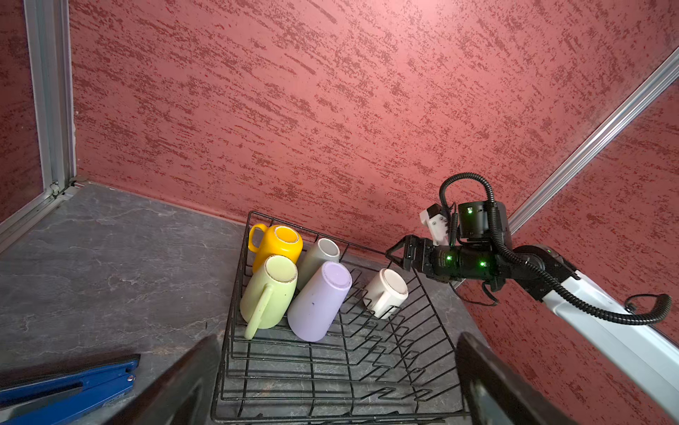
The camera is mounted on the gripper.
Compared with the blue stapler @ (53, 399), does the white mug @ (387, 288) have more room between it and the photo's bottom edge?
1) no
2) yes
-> 2
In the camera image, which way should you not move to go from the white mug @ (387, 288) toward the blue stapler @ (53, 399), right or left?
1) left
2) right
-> 2
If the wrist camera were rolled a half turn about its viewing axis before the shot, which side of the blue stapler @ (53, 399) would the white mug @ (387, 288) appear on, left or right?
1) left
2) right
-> 1
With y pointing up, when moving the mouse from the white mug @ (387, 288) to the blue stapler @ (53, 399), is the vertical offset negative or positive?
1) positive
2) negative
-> 2
